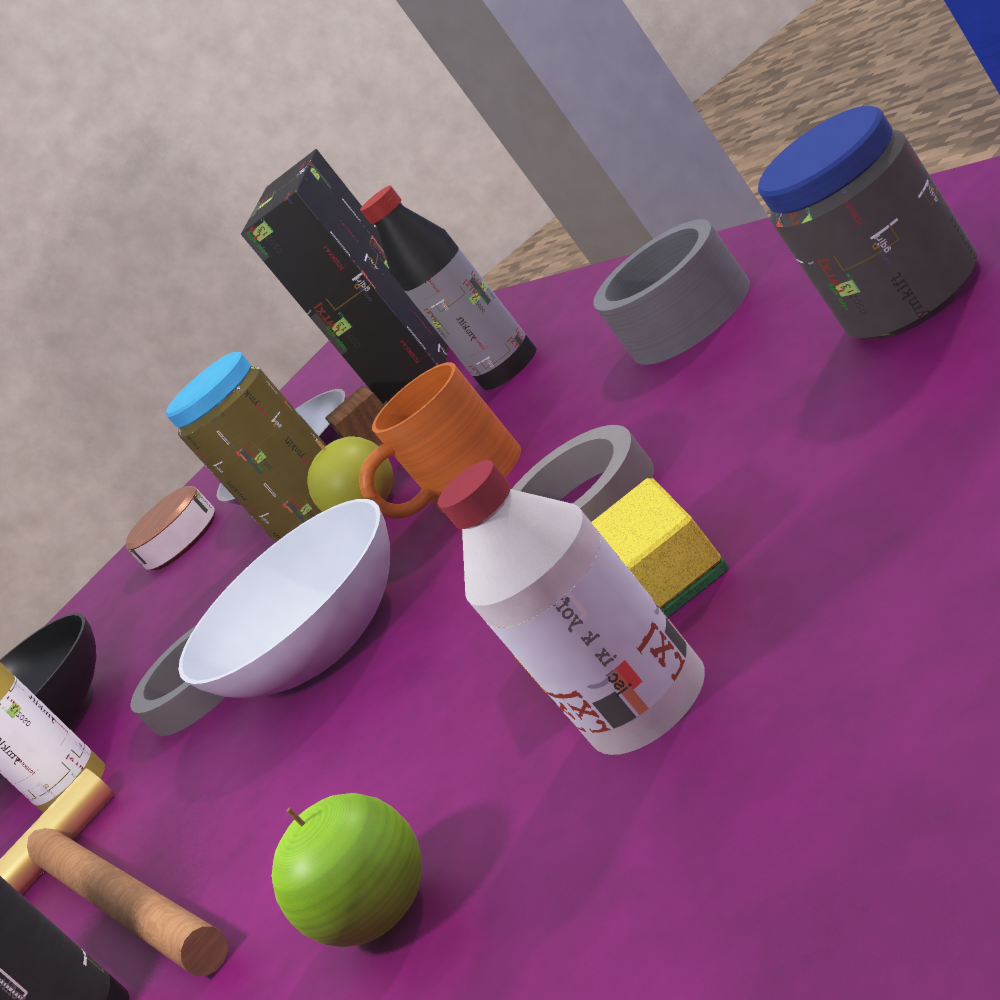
[INFO] farther of the box at x=342, y=276 and the bottle at x=571, y=612: The box
[INFO] required jaw opening for the bottle at x=571, y=612: 0.062 metres
[INFO] length estimate for the bottle at x=571, y=612: 0.147 metres
[INFO] the roll of tape at x=675, y=297 width estimate: 0.093 metres
